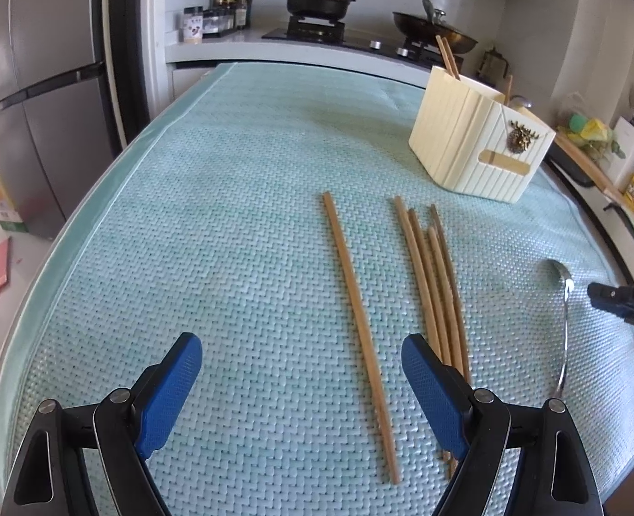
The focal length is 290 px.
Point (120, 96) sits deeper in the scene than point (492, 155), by 0.28 metres.
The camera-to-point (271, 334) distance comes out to 0.17 metres.
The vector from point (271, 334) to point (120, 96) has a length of 0.80 metres.
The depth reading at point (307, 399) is 0.14 metres.
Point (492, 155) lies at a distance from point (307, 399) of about 0.31 metres.
